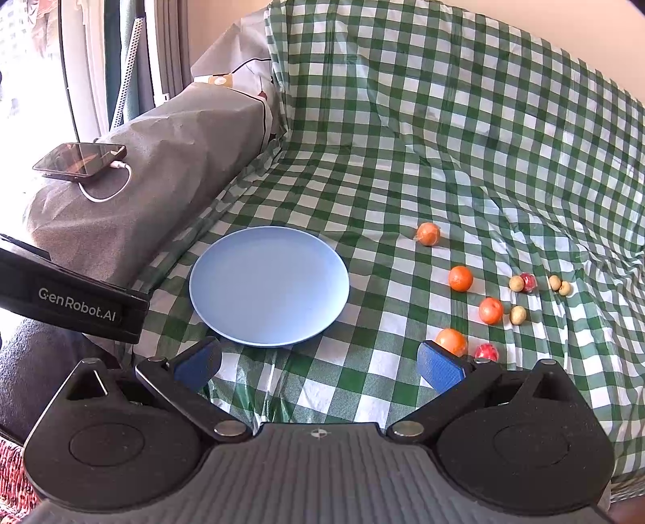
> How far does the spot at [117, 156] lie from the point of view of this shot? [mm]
289 mm
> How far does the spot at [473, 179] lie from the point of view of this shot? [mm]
557 mm
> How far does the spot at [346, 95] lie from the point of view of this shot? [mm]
612 mm
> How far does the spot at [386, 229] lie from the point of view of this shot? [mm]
499 mm
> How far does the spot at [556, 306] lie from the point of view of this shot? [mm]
388 mm
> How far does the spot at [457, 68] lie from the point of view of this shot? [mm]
513 mm
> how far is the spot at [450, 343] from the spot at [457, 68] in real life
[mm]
591 mm
